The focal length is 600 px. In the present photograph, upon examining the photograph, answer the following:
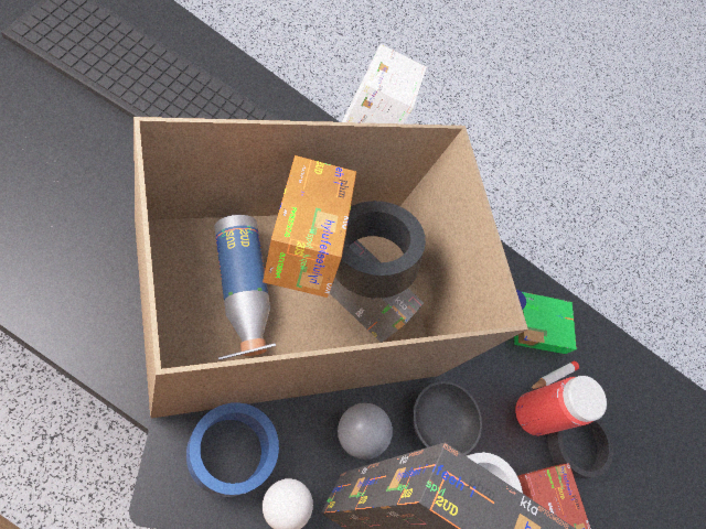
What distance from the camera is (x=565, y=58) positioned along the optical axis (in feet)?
8.265

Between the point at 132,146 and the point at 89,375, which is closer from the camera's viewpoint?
the point at 89,375

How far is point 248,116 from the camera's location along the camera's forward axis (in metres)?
0.887

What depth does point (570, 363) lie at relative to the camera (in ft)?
2.959

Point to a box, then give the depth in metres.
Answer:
(310, 227), 0.598 metres

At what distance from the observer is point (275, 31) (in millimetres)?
2075

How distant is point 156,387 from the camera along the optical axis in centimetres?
54.9

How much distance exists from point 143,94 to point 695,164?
241.2 cm

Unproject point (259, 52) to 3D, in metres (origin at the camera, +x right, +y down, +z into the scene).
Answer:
(-0.313, -0.714, 2.017)

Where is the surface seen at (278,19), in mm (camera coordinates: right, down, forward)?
(-261, -859, 2102)

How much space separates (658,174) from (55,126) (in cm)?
229.7

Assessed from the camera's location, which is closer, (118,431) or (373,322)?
(373,322)

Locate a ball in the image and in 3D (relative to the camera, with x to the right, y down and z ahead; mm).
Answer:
(364, 431), at (14, 196, 703)

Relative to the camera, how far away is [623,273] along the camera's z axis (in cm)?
214.5

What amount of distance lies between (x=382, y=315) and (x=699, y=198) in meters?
2.185

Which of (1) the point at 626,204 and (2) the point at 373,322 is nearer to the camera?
(2) the point at 373,322

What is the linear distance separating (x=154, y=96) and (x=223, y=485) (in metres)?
0.534

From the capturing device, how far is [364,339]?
816 mm

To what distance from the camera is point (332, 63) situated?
2.100m
